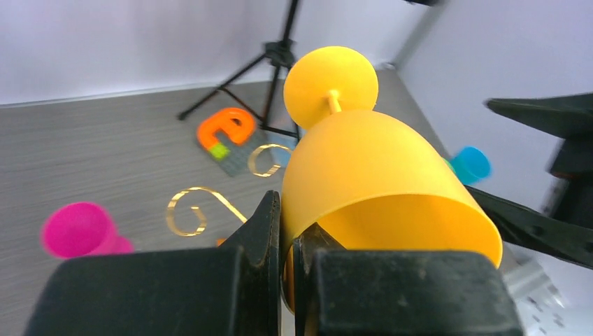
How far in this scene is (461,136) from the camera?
2.985ft

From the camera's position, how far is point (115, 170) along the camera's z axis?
647 mm

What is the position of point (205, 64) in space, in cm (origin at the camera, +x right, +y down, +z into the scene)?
(-23.4, -27.0, 77.7)

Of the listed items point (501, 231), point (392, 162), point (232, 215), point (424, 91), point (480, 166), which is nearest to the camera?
point (392, 162)

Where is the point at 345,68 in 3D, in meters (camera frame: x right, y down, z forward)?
(0.036, -0.075, 0.226)

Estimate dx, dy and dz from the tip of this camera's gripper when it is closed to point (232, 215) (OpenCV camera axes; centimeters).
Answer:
(-13.7, 8.5, 51.2)

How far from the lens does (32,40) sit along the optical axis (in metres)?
0.584

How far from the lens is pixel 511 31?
2.393 feet

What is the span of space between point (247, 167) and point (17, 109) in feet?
1.704

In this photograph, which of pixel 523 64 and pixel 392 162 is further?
pixel 523 64

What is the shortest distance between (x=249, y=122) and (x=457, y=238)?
0.670 metres

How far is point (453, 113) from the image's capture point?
917mm

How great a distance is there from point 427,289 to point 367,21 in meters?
0.951

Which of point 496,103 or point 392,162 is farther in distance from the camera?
point 496,103

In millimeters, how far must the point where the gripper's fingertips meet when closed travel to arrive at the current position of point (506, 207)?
204

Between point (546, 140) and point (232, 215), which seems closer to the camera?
point (232, 215)

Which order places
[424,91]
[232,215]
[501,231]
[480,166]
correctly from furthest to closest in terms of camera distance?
1. [424,91]
2. [480,166]
3. [232,215]
4. [501,231]

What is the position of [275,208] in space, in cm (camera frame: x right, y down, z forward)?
(-0.9, 1.6, 12.5)

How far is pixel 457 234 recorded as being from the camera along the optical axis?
0.432ft

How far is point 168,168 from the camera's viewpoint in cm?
67.9

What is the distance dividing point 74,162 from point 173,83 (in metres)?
0.300

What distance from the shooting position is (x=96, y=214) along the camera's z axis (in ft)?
1.522

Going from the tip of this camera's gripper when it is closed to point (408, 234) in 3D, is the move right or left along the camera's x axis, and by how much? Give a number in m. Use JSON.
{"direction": "right", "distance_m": 0.059}

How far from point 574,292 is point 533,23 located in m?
0.651

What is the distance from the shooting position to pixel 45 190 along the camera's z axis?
594 mm

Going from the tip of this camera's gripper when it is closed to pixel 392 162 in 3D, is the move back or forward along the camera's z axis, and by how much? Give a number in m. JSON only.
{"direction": "back", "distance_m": 0.048}

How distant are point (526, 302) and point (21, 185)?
1149 mm
